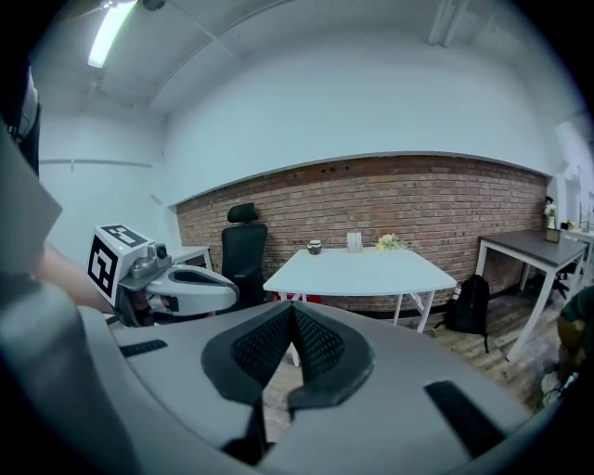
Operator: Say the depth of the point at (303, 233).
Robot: Roughly 1.236 m
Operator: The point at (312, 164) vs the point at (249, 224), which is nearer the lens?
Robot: The point at (312, 164)
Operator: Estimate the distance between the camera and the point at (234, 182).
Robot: Roughly 1.281 m
